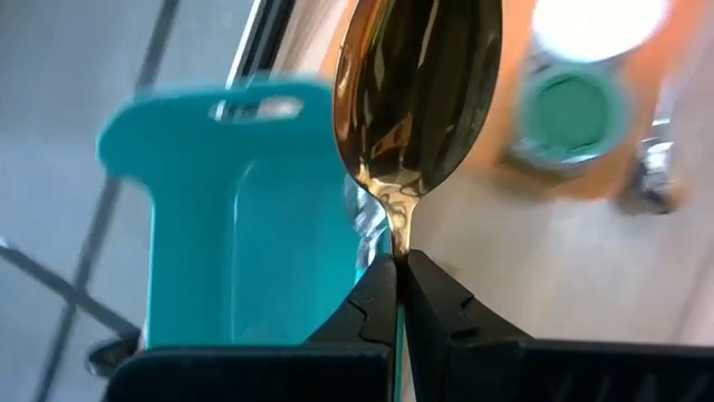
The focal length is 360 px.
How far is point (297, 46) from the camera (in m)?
0.309
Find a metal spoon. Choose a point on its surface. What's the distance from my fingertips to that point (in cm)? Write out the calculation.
Where the fingertips would meet: pixel (393, 267), depth ≈ 11.0 cm
Metal spoon: pixel (418, 95), depth ≈ 9.4 cm
Ahead = object depth − fingertip depth = 9.4 − 11.0 = -1.6 cm
Right of the fingertips ≈ 0.5 cm
Down from the fingertips ≈ -4.7 cm
Distance = √(ahead² + right² + down²) = √((-1.6)² + 0.5² + (-4.7)²) = 5.0 cm
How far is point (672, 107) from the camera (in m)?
0.232
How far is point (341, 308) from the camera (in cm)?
7.1
